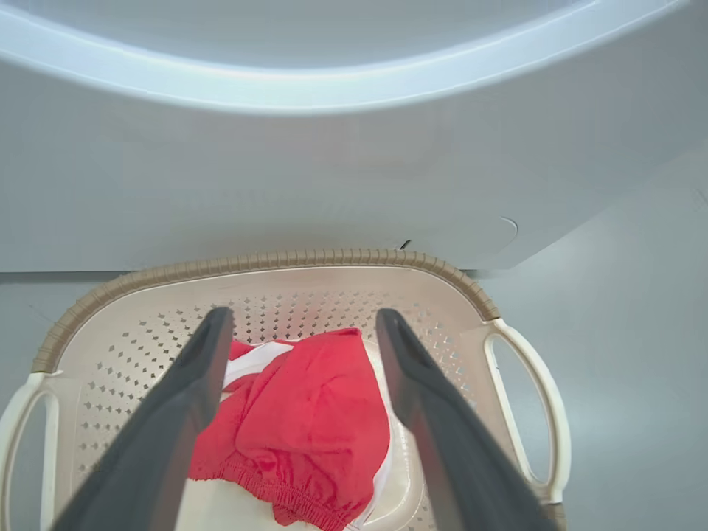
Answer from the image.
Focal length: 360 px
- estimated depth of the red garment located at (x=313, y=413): 8.7 in
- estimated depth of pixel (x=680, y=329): 18.9 in
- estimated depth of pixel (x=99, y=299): 7.1 in
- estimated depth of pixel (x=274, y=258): 8.6 in
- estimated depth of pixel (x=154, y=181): 7.4 in
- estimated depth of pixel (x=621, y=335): 17.6 in
